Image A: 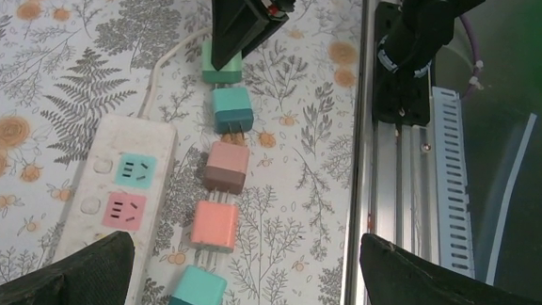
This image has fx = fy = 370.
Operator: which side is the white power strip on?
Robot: Left
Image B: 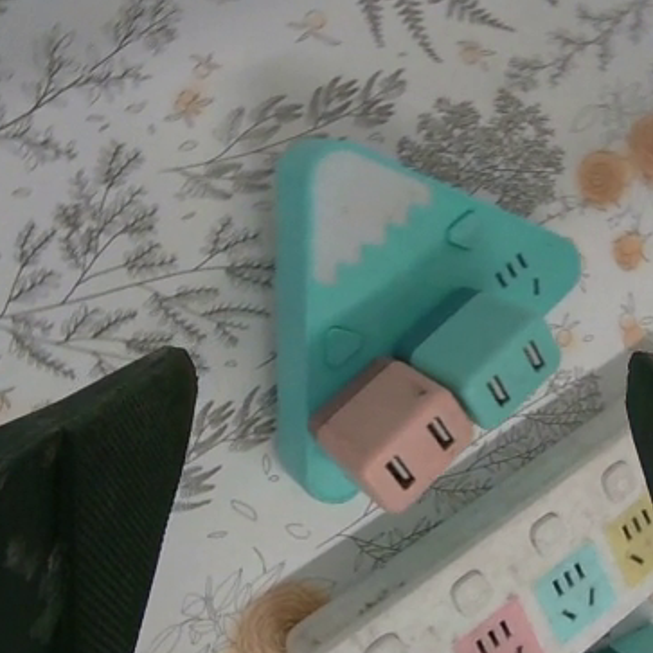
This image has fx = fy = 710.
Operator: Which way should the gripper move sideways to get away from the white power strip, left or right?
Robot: Left
